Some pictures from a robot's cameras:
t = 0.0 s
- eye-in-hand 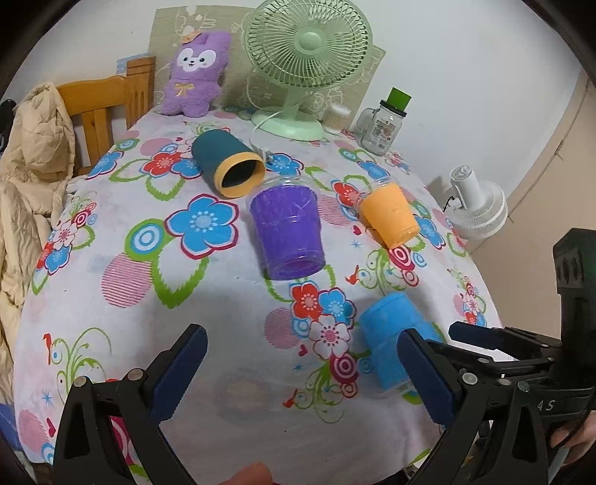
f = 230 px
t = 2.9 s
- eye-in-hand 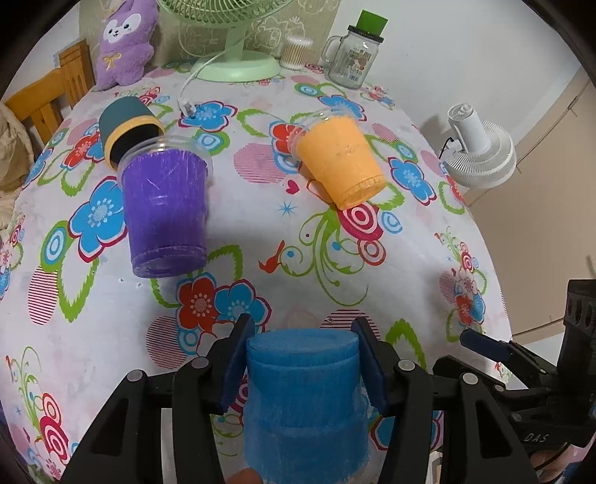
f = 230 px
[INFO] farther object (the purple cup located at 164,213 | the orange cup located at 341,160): the orange cup
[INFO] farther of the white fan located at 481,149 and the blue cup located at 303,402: the white fan
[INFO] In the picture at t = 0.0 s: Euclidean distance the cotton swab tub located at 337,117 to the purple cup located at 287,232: 45.8 cm
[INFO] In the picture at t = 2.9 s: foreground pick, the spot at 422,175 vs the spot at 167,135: the spot at 167,135
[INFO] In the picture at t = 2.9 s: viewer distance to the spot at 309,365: 8.0 cm
